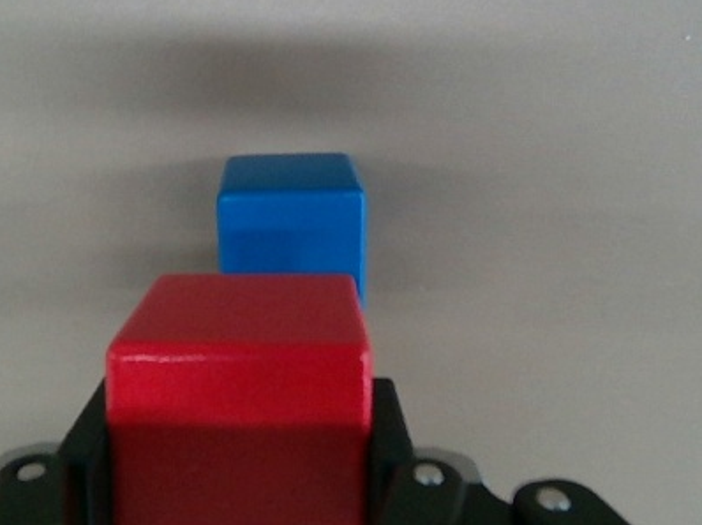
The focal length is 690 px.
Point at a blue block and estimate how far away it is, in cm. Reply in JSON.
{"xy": [290, 207], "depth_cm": 22.7}
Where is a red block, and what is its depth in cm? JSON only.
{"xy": [235, 374], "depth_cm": 13.3}
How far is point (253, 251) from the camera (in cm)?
23.0
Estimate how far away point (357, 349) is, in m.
0.133
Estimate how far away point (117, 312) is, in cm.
28.6
